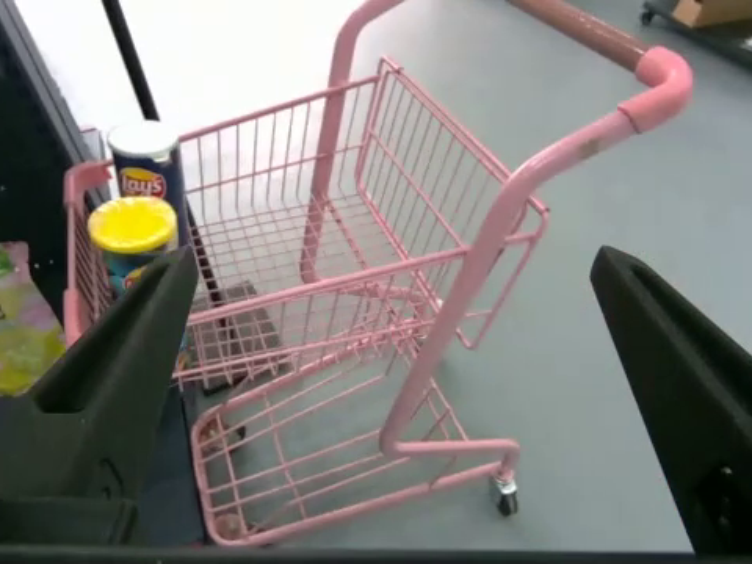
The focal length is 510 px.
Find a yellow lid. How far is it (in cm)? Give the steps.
Location: (132, 224)
Opposite edges: (88, 224), (176, 224)
Size in pixels = 176 - 88 = 88 px
Actual size: about 6.9 cm
Depth = focal length * actual size / size in pixels = 510 * 6.9 / 88 = 40.0 cm
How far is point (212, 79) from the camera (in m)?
2.19
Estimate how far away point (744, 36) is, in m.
2.40
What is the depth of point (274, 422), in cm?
114.4
